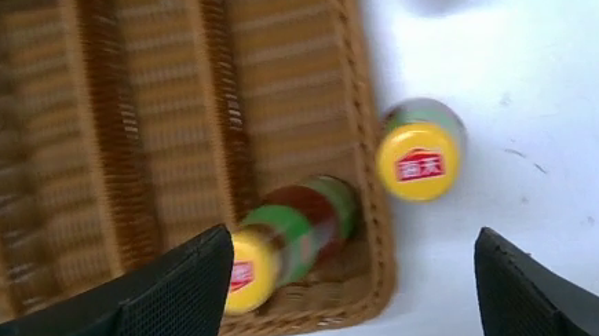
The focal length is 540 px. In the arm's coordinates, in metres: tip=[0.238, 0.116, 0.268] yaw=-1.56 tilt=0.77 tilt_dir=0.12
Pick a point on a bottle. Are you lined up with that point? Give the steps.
Bottle: at (306, 221)
Spot straight below the gripper: (402, 159)
Error right in the picture ≈ -0.041 m
Error up in the picture ≈ -0.021 m
Picture right, in the arm's axes = (cos(yaw), sin(yaw)) = (cos(-1.56), sin(-1.56)) = (0.011, -1.000)
Picture up, in the arm's axes = (-sin(yaw), cos(yaw)) = (1.000, 0.011)
Move = error right × picture right + error up × picture up = -0.041 × (0.011, -1.000) + (-0.021) × (1.000, 0.011) = (-0.021, 0.041) m
Target = tip + move = (0.238, 0.116) + (-0.021, 0.041) = (0.217, 0.157) m
Distance to move = √((-0.021)² + 0.041²) = 0.046 m
Lined up (within 0.02 m)? 0.046 ≥ 0.02, so no
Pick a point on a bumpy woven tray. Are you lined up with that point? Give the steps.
Bumpy woven tray: at (152, 62)
Spot straight below the gripper: (402, 159)
Error right in the picture ≈ -0.189 m
Error up in the picture ≈ 0.070 m
Picture right, in the arm's axes = (cos(yaw), sin(yaw)) = (cos(-1.56), sin(-1.56)) = (0.011, -1.000)
Picture up, in the arm's axes = (-sin(yaw), cos(yaw)) = (1.000, 0.011)
Move = error right × picture right + error up × picture up = -0.189 × (0.011, -1.000) + 0.070 × (1.000, 0.011) = (0.068, 0.190) m
Target = tip + move = (0.238, 0.116) + (0.068, 0.190) = (0.306, 0.306) m
Distance to move = √(0.068² + 0.190²) = 0.202 m
Lined up (within 0.02 m)? 0.202 ≥ 0.02, so no
